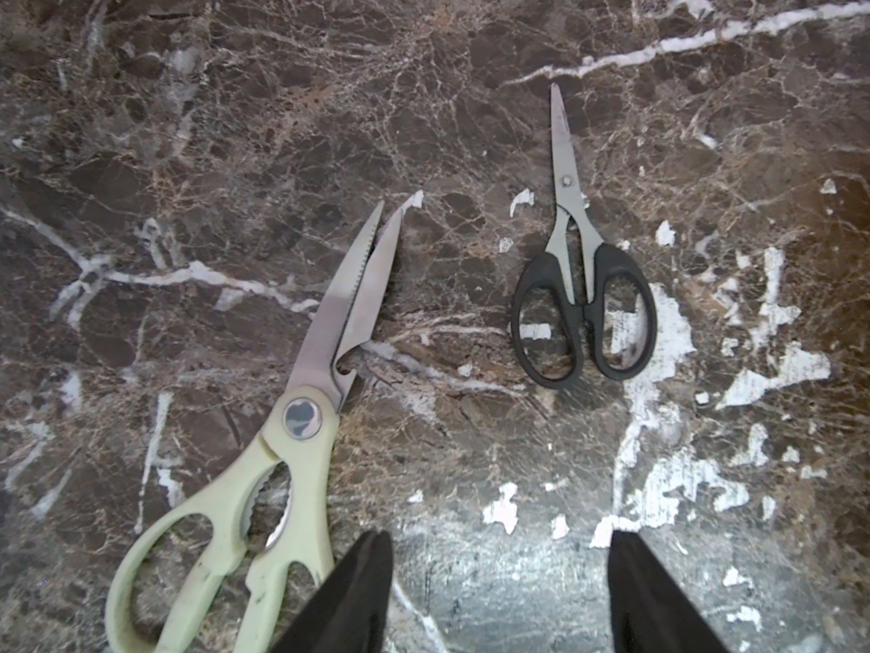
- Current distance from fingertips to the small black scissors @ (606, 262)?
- About 0.11 metres straight-line.
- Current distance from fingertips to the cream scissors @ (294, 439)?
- About 0.11 metres straight-line.
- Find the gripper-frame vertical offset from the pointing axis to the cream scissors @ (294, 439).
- Go 0.03 metres down.
